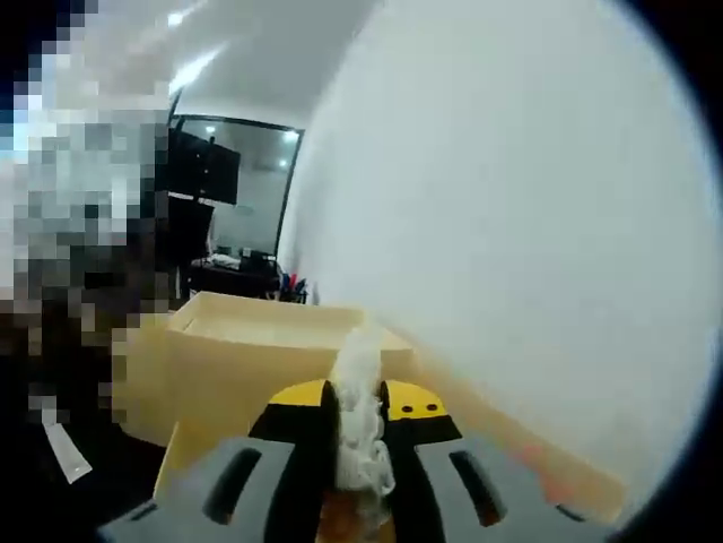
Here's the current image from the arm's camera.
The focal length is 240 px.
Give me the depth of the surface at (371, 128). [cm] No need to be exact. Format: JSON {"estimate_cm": 46}
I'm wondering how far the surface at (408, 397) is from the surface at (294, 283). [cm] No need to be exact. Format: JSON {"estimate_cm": 61}
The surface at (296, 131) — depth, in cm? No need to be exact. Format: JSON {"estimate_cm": 237}
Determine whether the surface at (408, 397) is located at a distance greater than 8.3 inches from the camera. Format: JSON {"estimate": false}
